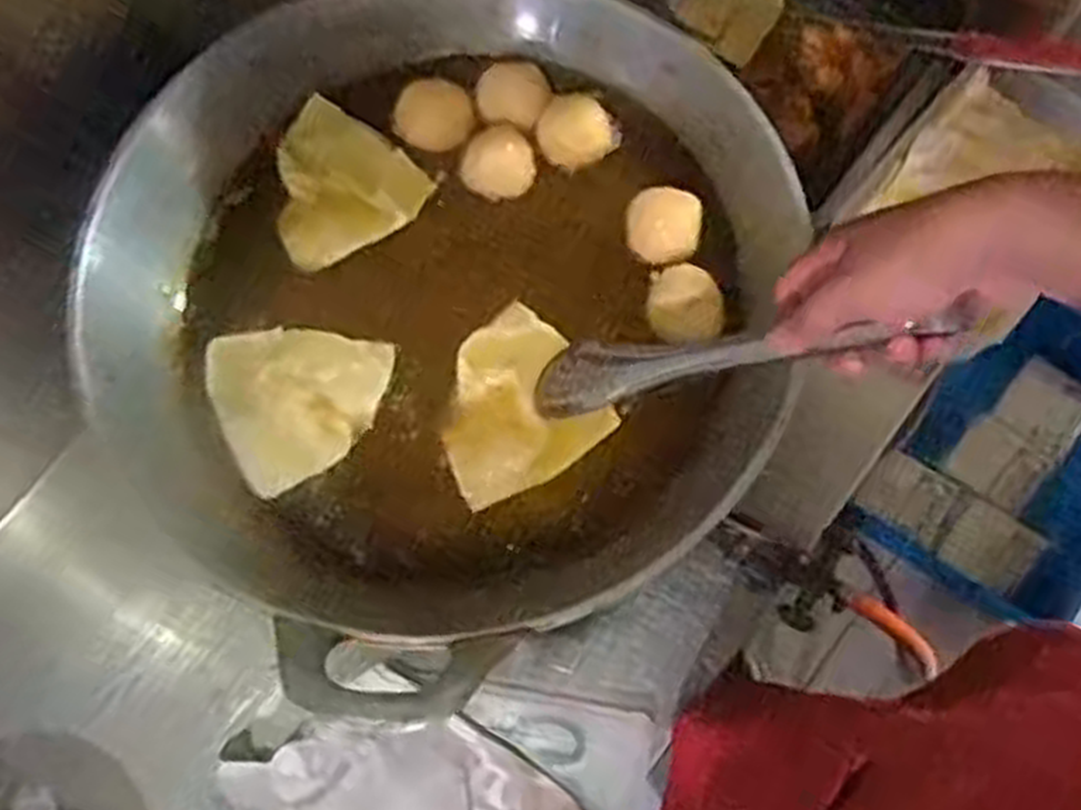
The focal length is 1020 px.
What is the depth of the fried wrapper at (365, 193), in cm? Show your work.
Endpoints: (382, 134), (291, 262)
Actual size ~ 11.0 cm
Apparent size = sqrt((382 - 291)**2 + (262 - 134)**2) = 157 px
Depth = focal length * actual size / apparent size = 1020 * 11.0 / 157 = 71.5 cm
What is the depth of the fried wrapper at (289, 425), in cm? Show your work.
Endpoints: (204, 377), (392, 377)
Actual size ~ 12.4 cm
Apparent size = 392 - 204 = 188 px
Depth = focal length * actual size / apparent size = 1020 * 12.4 / 188 = 67.3 cm
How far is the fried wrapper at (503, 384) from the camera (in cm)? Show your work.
Endpoints: (471, 511), (615, 410)
Actual size ~ 11.5 cm
Apparent size = sqrt((615 - 471)**2 + (511 - 410)**2) = 176 px
Depth = focal length * actual size / apparent size = 1020 * 11.5 / 176 = 66.6 cm
